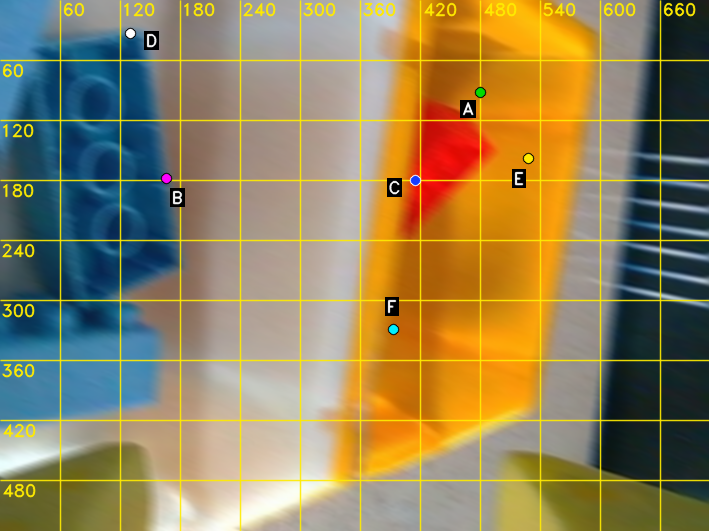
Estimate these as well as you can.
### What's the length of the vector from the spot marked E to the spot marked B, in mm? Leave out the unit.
140

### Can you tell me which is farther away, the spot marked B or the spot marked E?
spot marked E

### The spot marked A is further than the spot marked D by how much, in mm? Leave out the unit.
101

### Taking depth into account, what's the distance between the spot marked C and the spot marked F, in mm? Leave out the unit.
82

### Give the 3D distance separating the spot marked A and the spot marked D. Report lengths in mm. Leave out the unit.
144

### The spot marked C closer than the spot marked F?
Yes.

